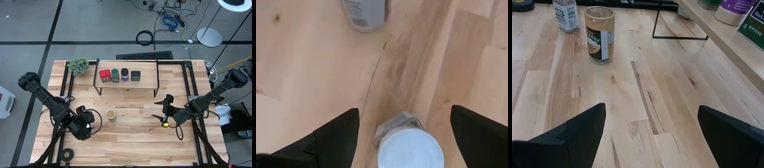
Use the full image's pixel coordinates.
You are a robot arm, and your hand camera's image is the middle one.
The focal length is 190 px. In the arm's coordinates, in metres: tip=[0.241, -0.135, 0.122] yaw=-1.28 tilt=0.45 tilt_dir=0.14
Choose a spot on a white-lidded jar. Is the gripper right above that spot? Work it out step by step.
White-lidded jar: pixel (409, 158)
Spot straight below the gripper: (387, 108)
Offset right in the picture ≈ 0.008 m
Offset up in the picture ≈ -0.030 m
Picture right, in the arm's axes = (cos(yaw), sin(yaw)) = (cos(-1.28), sin(-1.28)) = (0.287, -0.958)
Picture up, in the arm's axes = (-sin(yaw), cos(yaw)) = (0.958, 0.287)
Move = offset right × picture right + offset up × picture up = 0.008 × (0.287, -0.958) + (-0.030) × (0.958, 0.287) = (-0.026, -0.016) m
Target = tip + move = (0.241, -0.135) + (-0.026, -0.016) = (0.215, -0.151) m
Length of the move = √((-0.026)² + (-0.016)²) = 0.031 m
Lined up (within 0.02 m)? 0.031 ≥ 0.02, so no
